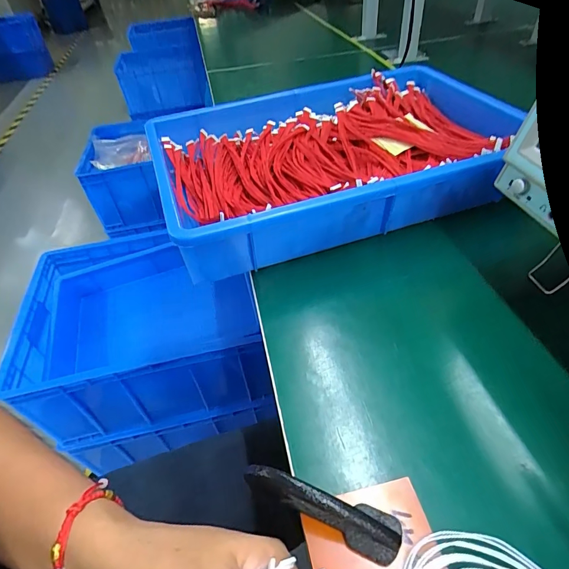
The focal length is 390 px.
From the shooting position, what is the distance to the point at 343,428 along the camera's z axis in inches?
11.12

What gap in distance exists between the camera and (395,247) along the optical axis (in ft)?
1.379

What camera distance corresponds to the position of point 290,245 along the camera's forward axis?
0.386m

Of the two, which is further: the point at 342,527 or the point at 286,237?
the point at 286,237

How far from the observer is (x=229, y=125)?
1.743ft

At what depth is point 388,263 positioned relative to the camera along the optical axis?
0.403 metres

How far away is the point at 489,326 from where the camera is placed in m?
0.336

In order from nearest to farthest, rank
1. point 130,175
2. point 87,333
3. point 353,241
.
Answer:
1. point 353,241
2. point 87,333
3. point 130,175

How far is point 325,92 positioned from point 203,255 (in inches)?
13.41

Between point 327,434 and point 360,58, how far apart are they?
37.05 inches

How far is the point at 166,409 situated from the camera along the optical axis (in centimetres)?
81.1

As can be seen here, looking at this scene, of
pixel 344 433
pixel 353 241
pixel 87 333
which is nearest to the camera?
pixel 344 433

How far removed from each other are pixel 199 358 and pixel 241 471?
292 mm

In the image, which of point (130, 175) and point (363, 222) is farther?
point (130, 175)

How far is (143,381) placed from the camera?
723 mm

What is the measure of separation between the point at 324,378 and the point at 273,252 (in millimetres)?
139

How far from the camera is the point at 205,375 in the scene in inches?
29.75

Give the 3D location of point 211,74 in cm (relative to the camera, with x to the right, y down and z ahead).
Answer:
(-18.2, -52.3, 96.3)

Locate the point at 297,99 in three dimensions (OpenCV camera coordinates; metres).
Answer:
(0.018, -0.261, 0.543)

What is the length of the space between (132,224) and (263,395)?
0.836 meters

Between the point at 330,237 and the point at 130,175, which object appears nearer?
the point at 330,237

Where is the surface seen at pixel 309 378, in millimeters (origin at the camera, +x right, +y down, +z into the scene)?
(20, 75, 310)

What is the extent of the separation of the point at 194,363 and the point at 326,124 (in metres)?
0.465
